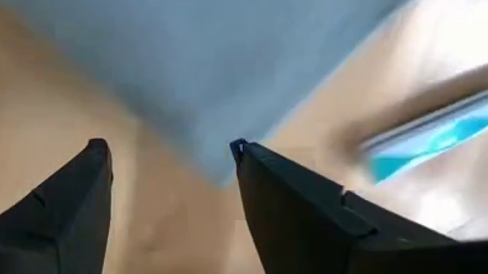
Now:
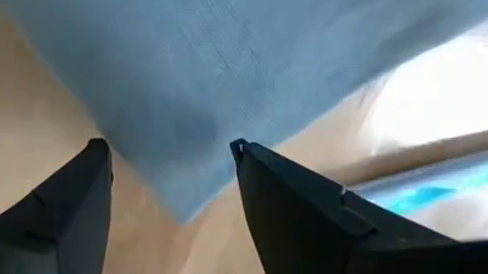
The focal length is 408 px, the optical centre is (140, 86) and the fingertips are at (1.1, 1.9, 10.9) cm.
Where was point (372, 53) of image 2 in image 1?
out of view
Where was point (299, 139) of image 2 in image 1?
[328, 87]
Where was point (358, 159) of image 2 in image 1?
[391, 100]
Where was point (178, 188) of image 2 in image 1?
[213, 155]
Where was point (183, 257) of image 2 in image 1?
[229, 222]
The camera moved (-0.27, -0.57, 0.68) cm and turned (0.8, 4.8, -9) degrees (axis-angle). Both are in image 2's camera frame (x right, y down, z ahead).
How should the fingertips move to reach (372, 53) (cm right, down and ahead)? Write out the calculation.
Match in image 1: out of view, so can't triangulate
Depth by eye ≈ 12.1 cm
Right of the camera = (x - centre x) * depth / focal length = (372 - 140) * 12.1 / 408 = 6.9 cm
Down from the camera = (y - centre y) * depth / focal length = (53 - 86) * 12.1 / 408 = -1.0 cm
Offset = (right, down, depth) - fingertips = (6.9, -1.0, 12.1) - (1.1, 1.9, 10.9) = (5.8, -2.9, 1.2) cm
Between the fingers? no
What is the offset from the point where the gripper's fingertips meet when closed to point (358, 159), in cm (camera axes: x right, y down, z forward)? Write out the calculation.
Match in image 1: (391, 100)
Lens distortion: small
Without the rotation = (391, 100) rotated by (-0.8, -4.8, 9) degrees = (341, 140)
Shift in y = 140 - 159 = -19 px
Pixels from centre = 140 - 86 = 54 px
Depth = (focal length * move down - pixels from centre * move ahead) / shift = (408 * (-0.57) - 54 * 0.68) / (-19) = (-232.56 - 36.72) / (-19) = -269.28 / (-19) = 14.2 cm
Right of the camera = (x - centre x) * depth / focal length = (358 - 140) * 14.2 / 408 = 7.6 cm
Down from the camera = (y - centre y) * depth / focal length = (159 - 86) * 14.2 / 408 = 2.5 cm
Offset = (right, down, depth) - fingertips = (7.6, 2.5, 14.2) - (1.1, 1.9, 10.9) = (6.5, 0.6, 3.3) cm
Between the fingers? no
